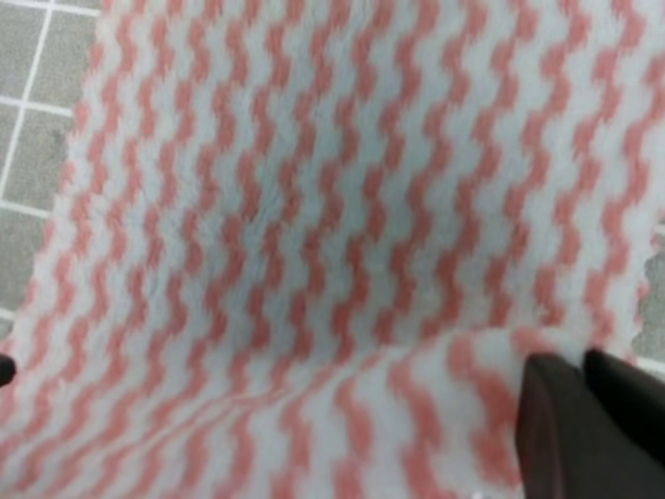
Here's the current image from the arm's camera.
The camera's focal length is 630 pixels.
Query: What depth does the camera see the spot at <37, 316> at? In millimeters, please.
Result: About 190 mm.
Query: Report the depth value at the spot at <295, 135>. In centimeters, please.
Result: About 17.5 cm.
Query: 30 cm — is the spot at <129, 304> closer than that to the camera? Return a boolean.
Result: True
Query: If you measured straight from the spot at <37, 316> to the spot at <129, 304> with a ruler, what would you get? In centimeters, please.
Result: About 3.0 cm.
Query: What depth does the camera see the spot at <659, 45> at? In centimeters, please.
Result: About 15.9 cm.
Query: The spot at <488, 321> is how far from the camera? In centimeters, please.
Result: About 15.5 cm.
